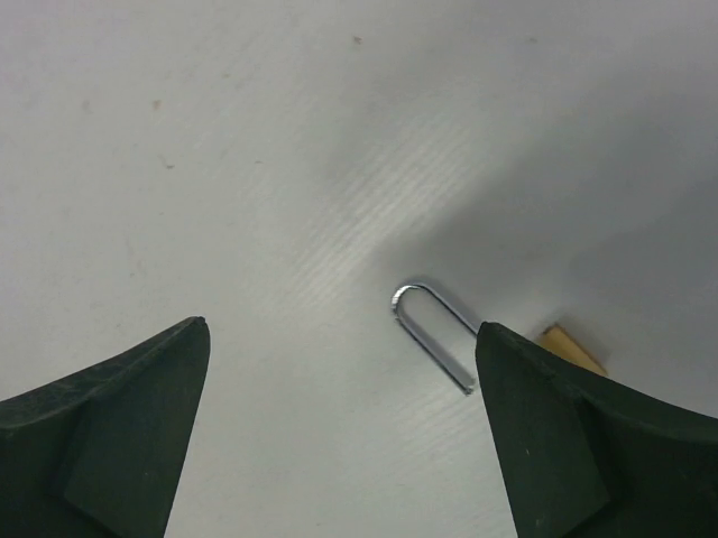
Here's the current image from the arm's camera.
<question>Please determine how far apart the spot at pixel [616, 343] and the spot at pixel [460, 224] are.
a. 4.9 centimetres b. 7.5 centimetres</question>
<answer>b</answer>
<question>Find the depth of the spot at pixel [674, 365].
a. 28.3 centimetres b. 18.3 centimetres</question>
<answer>b</answer>
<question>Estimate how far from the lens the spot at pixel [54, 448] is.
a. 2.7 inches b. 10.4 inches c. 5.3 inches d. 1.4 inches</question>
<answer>a</answer>
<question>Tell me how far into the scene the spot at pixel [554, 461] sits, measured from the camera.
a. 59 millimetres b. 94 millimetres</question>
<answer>b</answer>
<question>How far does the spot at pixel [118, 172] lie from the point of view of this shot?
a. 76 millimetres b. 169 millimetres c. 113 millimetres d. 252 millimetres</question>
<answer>d</answer>
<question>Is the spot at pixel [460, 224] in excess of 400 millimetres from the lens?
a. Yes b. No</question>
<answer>b</answer>
